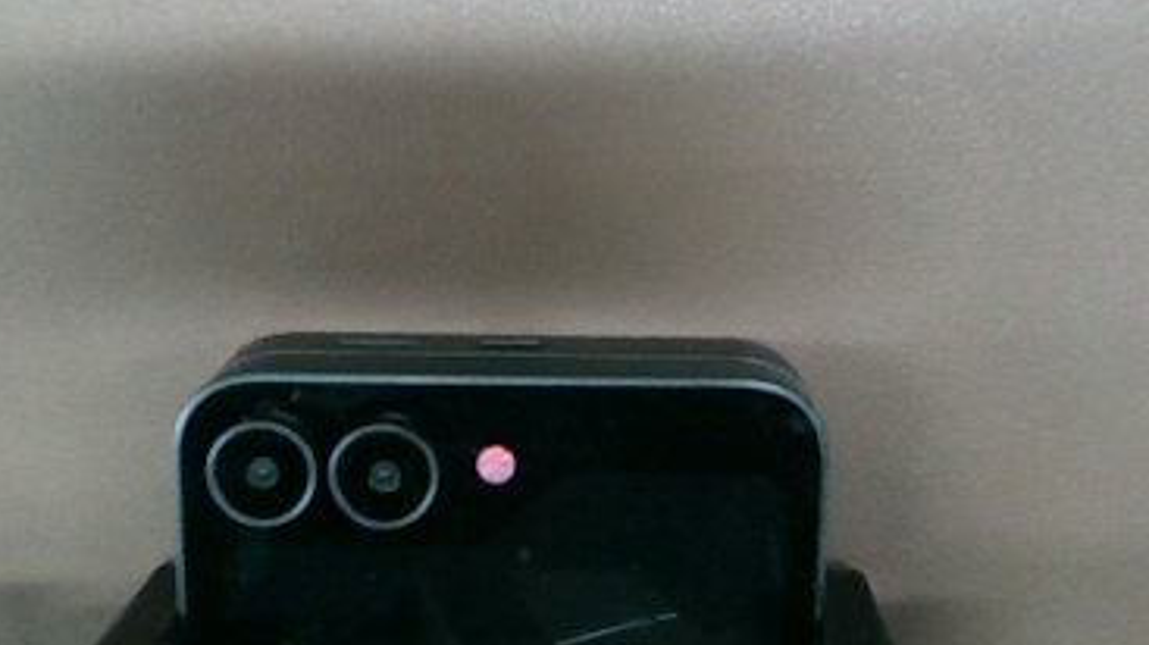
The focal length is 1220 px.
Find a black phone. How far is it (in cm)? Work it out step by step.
Location: (502, 580)
Opposite edges: (183, 615), (818, 615)
Size in pixels = 818 - 183 = 635 px
True size ≈ 7.0 cm
Distance = focal length × true size / size in pixels = 1220 × 7.0 / 635 = 13.4 cm
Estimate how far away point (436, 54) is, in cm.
13.9
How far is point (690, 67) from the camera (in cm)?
13.9
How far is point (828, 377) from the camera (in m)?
0.145
